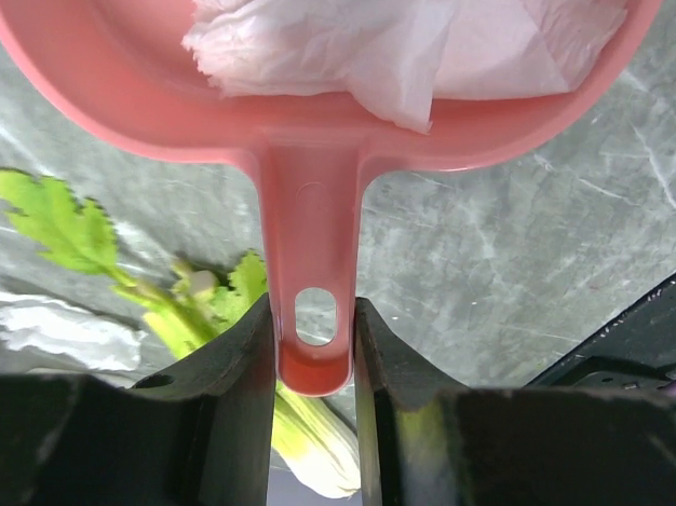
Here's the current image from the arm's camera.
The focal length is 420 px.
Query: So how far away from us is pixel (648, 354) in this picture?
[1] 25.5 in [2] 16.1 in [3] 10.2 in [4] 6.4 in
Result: [3]
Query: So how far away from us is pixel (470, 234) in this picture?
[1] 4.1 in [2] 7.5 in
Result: [2]
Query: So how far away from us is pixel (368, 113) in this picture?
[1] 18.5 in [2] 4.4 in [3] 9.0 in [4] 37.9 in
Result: [2]
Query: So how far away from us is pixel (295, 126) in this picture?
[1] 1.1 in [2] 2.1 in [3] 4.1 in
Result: [3]
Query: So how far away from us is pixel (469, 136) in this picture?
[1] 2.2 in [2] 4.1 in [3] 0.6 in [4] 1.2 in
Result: [2]
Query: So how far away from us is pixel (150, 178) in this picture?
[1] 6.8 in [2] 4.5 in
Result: [1]
